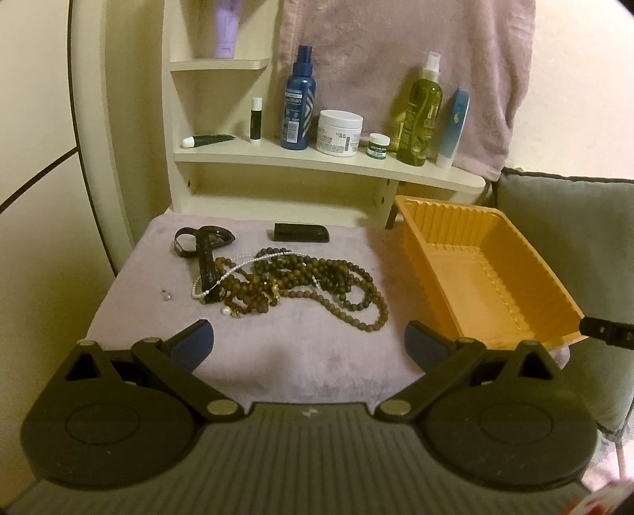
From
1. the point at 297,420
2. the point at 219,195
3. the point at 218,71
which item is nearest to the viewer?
the point at 297,420

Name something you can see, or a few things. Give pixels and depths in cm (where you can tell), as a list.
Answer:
- small black case (301, 232): 37.9 cm
- lilac cloth-covered table (309, 357): 25.6 cm
- thin white pearl strand (222, 277)
- cream shelf (329, 163): 37.7 cm
- towel (404, 60): 34.8 cm
- tiny clear stud (167, 294)

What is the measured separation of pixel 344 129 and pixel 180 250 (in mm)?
259

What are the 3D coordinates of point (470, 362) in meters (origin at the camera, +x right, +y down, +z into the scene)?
(0.047, 0.032, 0.074)

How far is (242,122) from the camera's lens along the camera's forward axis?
1.381 feet

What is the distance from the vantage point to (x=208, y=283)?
10.89 inches

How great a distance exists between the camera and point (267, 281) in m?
0.313

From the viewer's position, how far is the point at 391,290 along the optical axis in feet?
1.099

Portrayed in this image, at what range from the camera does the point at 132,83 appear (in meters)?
0.368

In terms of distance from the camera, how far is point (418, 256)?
1.153ft

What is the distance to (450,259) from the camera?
39.8 centimetres

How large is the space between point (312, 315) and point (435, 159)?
1.082ft

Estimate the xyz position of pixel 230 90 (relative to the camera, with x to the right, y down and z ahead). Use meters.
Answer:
(-0.121, -0.244, 0.389)

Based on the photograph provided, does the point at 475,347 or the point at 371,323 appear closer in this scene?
the point at 475,347

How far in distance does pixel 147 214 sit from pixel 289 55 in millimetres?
414

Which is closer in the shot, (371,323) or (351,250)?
(371,323)

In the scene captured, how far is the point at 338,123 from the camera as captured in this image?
36.5 cm

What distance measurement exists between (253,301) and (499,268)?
1.167 ft
